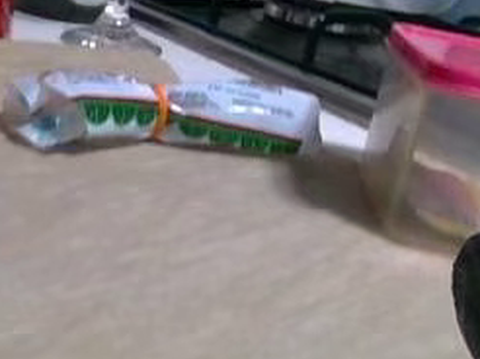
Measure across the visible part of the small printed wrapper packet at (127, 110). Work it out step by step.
True span: about 13.8 cm
Opposite edges: (4, 109), (317, 114)
Apparent span = sqrt((317 - 4)^2 + (114 - 109)^2) = 313 px
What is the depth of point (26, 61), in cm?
39.8
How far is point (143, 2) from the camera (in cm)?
63.3
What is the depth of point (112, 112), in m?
0.322
